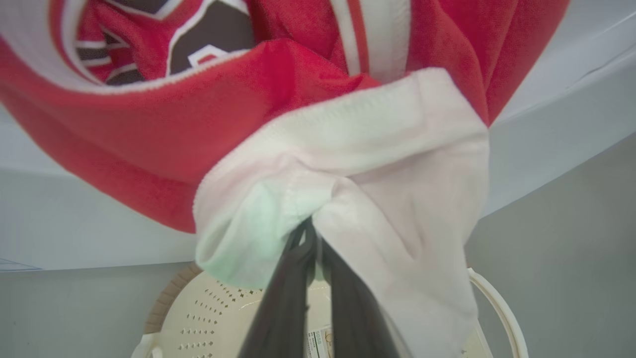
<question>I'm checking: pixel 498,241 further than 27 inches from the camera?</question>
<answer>No</answer>
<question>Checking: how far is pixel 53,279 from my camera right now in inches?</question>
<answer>11.8</answer>
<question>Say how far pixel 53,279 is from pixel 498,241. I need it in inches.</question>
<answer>27.4</answer>
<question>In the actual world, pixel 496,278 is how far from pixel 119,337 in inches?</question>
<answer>22.2</answer>
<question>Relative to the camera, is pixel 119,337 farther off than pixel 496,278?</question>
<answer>No</answer>
